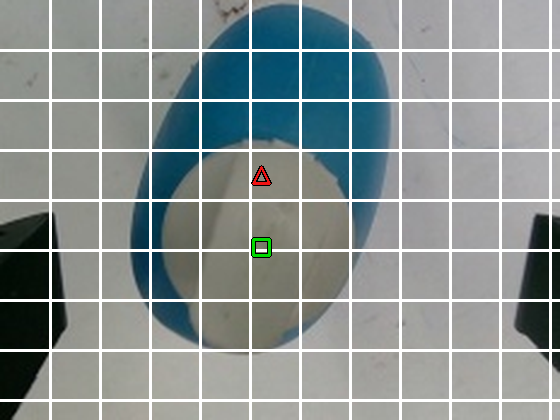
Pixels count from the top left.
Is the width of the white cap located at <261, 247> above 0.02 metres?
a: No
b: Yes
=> b: Yes
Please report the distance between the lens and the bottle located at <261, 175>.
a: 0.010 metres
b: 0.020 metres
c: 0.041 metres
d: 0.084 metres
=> d: 0.084 metres
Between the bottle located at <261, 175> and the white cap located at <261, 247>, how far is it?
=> 0.012 metres
